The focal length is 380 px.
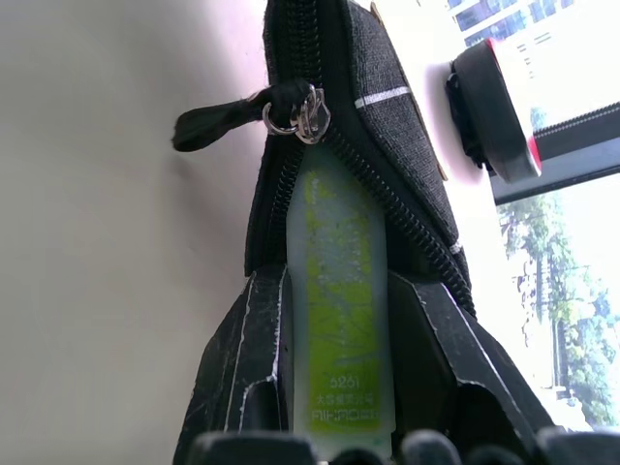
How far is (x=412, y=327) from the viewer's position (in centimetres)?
7.3

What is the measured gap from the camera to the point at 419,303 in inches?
2.88

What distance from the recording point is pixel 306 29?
87mm

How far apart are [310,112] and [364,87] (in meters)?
0.01

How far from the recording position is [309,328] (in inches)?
3.31

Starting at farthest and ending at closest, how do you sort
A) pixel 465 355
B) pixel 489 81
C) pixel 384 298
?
pixel 489 81, pixel 384 298, pixel 465 355

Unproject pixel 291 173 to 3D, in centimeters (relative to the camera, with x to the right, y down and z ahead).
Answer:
(-0.3, -1.4, 9.0)

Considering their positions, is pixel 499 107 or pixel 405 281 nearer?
pixel 405 281

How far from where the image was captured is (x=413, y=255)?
3.31 inches

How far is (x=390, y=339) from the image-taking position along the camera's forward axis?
8.3 cm

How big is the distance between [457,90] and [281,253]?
458 millimetres

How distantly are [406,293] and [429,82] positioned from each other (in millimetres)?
428

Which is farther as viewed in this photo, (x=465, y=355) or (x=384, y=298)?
(x=384, y=298)

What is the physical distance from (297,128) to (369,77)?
2.1cm

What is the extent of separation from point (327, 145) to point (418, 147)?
22mm

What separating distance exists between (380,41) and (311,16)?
0.02m

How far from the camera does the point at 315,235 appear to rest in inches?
3.47

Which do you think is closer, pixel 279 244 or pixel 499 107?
pixel 279 244

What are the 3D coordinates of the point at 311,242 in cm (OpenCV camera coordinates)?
(0.1, 0.2, 8.8)

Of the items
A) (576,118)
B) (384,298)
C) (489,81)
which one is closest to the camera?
(384,298)

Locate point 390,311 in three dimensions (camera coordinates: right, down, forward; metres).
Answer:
(0.019, 0.017, 0.083)

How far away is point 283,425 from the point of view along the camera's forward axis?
0.201 feet

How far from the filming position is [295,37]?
8.7cm
